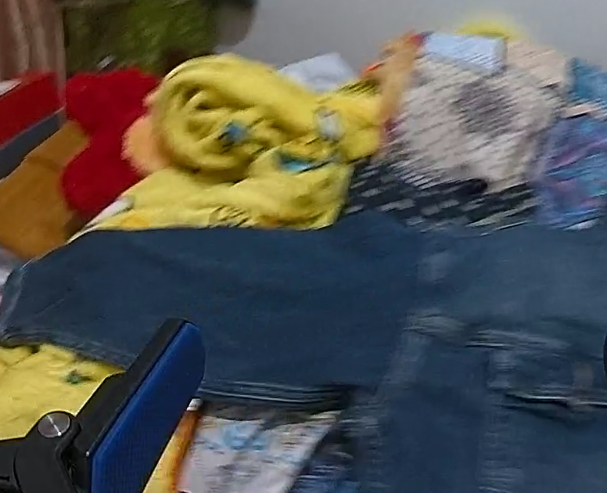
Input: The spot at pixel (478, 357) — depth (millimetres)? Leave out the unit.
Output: 321
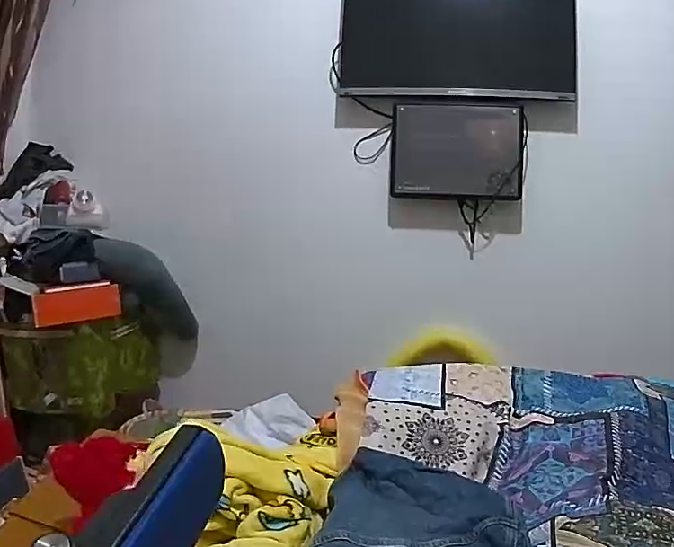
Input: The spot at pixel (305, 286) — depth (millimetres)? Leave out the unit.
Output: 1798
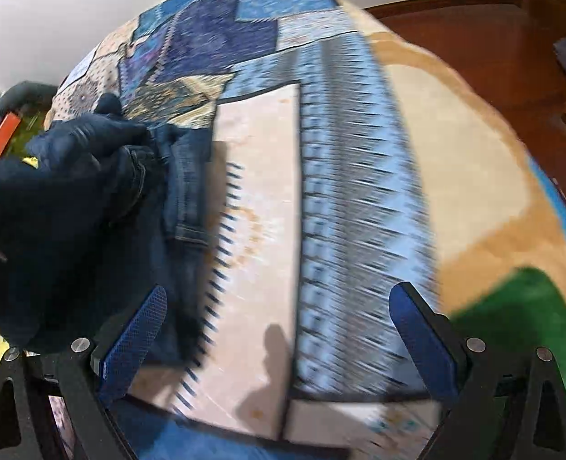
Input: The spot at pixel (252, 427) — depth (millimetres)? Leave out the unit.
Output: 133
